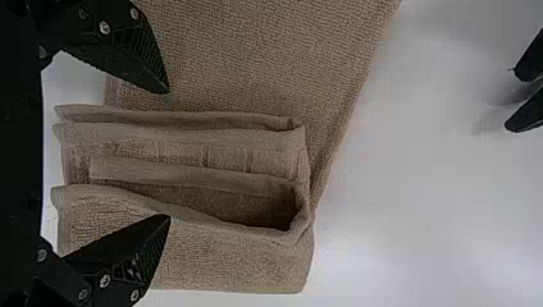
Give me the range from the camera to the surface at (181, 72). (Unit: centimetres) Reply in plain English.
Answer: Measured from the camera, the surface at (181, 72) is 19.8 cm away.
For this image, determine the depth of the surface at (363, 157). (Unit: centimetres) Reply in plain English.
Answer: The estimated depth of the surface at (363, 157) from the camera is 24.2 cm.
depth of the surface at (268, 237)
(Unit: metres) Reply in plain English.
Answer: The distance from the camera to the surface at (268, 237) is 0.199 m.
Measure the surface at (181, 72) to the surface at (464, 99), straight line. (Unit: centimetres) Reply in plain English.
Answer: Measured point to point, the surface at (181, 72) and the surface at (464, 99) are 23.3 cm apart.
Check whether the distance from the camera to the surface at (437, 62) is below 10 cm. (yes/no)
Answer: No
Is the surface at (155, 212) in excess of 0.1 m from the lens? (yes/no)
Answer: Yes
